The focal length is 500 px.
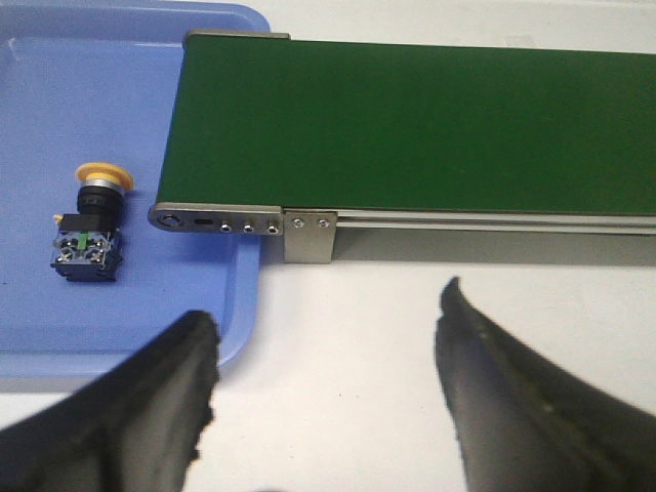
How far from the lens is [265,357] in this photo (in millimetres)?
330

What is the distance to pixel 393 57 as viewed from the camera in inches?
14.91

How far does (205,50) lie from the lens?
0.369 metres

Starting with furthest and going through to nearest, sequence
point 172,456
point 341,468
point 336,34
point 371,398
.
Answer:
point 336,34 → point 371,398 → point 341,468 → point 172,456

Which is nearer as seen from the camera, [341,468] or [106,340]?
[341,468]

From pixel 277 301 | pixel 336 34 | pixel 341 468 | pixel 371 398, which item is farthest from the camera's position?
pixel 336 34

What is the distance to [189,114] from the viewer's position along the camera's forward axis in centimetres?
34.0

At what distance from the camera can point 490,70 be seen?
14.85 inches

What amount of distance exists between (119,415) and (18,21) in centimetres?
48.1

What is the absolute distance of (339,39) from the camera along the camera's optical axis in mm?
492

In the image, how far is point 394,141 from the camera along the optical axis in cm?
33.7

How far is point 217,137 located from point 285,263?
10.1 cm

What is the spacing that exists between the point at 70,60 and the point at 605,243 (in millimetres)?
470

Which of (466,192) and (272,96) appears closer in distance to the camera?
(466,192)

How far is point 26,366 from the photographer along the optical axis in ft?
0.933

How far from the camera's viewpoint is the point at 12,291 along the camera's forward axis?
1.105 ft

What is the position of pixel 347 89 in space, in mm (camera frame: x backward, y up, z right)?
(-359, 95, 14)

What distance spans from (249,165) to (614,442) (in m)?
0.279

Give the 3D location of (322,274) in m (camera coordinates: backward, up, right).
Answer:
(-0.362, -0.037, -0.005)

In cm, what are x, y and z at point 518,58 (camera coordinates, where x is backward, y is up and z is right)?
(-38.5, 12.5, 14.4)

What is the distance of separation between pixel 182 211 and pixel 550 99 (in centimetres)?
26.8

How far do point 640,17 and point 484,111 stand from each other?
1.044ft
